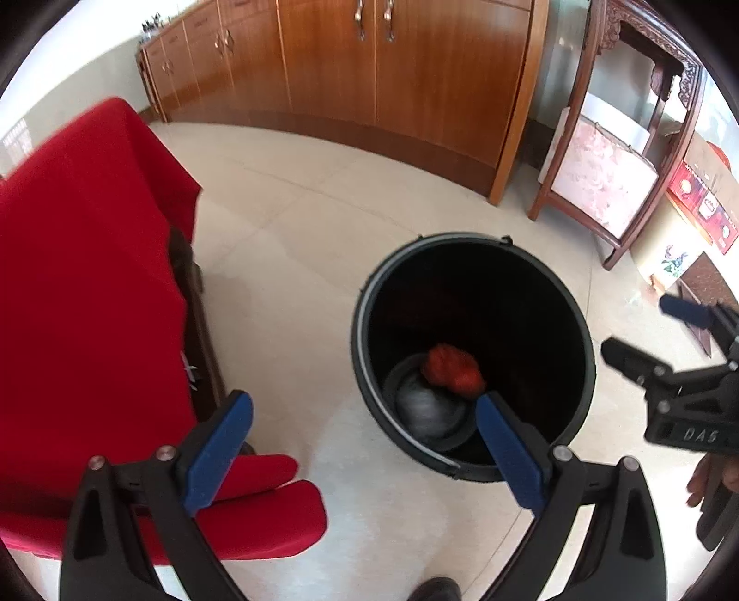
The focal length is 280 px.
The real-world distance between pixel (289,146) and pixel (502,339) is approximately 0.969 metres.
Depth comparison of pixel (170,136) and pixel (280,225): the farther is pixel (170,136).
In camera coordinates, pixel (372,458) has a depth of 0.396 metres.
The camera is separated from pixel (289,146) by 0.892 metres.
